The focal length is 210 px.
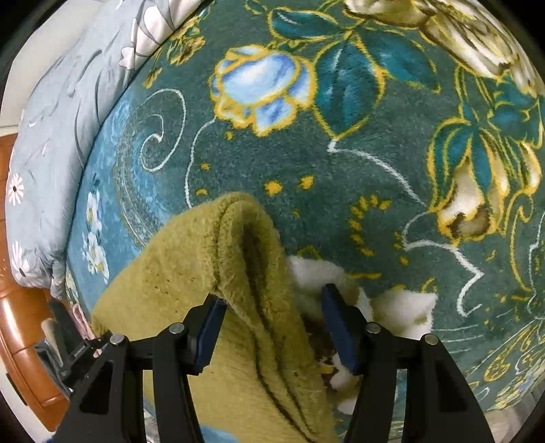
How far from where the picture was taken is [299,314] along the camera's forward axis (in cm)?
12.1

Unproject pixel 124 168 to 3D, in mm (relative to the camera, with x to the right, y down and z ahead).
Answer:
(-167, -72, 187)

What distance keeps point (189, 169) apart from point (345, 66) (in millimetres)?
125

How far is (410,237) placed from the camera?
0.288 ft

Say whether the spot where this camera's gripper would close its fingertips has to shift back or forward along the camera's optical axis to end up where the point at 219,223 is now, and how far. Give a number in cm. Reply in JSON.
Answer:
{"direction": "back", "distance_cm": 3.3}

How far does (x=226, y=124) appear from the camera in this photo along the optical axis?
122 mm

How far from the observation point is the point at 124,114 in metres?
0.178

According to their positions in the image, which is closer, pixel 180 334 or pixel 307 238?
pixel 180 334

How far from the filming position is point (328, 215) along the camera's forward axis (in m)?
0.104

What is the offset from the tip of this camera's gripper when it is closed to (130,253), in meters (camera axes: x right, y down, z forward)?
(-0.166, -0.012, 0.076)

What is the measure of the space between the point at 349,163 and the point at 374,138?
0.019 m

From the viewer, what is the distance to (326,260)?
109 mm

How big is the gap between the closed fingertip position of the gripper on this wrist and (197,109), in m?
0.140

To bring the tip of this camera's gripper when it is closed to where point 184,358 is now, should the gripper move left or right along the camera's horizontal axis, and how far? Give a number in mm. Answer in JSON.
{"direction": "left", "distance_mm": 35}

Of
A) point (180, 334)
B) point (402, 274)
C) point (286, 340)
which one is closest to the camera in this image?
point (180, 334)

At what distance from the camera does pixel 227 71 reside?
114mm

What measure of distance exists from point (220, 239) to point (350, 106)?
9.4 centimetres

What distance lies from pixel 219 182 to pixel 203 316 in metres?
0.084

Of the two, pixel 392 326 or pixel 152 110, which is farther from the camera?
pixel 152 110

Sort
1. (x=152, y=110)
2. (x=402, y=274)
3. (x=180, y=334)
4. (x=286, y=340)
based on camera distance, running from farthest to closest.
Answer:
(x=152, y=110)
(x=286, y=340)
(x=402, y=274)
(x=180, y=334)

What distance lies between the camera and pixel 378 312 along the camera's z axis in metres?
0.101

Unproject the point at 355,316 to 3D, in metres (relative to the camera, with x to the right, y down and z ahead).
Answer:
(0.038, 0.038, 0.083)

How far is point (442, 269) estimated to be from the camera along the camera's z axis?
0.268 ft

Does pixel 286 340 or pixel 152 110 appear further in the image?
pixel 152 110

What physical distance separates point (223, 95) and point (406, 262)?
0.153 meters

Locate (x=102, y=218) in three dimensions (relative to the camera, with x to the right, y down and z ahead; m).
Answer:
(-0.252, -0.020, 0.237)

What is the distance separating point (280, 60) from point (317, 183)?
0.085m
